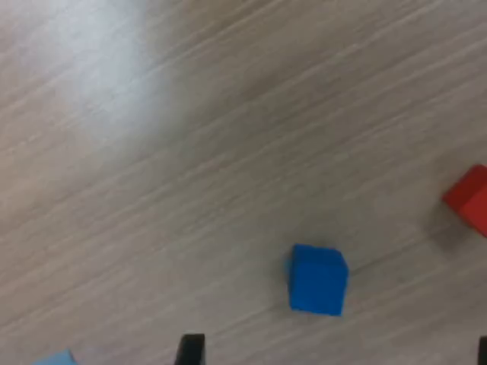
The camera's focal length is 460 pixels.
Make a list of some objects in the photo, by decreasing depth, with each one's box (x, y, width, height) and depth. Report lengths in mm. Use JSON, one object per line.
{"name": "blue cube", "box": [288, 244, 61, 72], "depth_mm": 223}
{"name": "red cube", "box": [443, 164, 44, 72], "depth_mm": 219}

